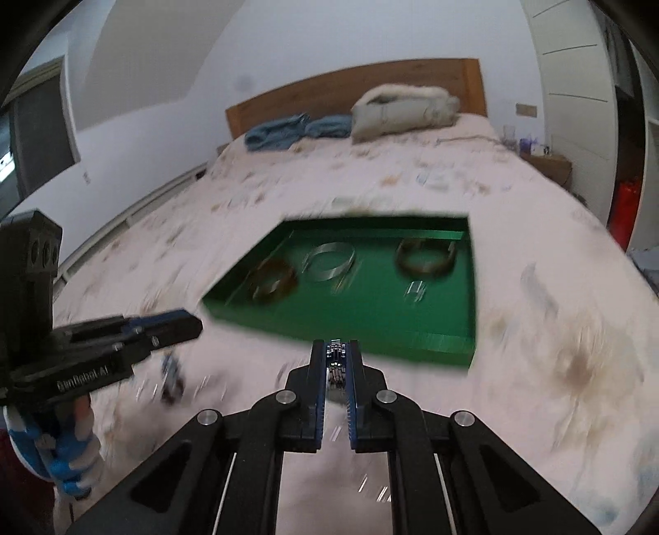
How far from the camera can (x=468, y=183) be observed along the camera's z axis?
484 millimetres

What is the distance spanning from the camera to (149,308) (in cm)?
35.0

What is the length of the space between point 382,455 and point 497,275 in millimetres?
218

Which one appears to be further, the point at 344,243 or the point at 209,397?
the point at 344,243

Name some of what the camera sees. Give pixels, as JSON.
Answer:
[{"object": "silver watch", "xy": [337, 364]}]

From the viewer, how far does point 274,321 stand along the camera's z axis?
0.757 feet

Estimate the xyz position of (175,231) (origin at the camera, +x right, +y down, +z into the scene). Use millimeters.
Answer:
(-512, -159, 692)

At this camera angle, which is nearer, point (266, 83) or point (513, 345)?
point (513, 345)

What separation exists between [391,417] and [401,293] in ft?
0.681

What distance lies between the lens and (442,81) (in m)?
1.088

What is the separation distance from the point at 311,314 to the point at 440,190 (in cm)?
38.7

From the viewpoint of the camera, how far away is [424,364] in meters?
0.187

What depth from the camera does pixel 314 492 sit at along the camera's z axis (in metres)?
0.128

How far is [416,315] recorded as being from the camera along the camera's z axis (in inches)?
9.30

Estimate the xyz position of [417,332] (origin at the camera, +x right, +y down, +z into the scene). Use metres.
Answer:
(0.075, 0.047, 0.219)

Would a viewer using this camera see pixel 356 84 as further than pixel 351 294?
Yes

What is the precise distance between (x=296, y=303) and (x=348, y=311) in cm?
6.6

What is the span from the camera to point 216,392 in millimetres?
209
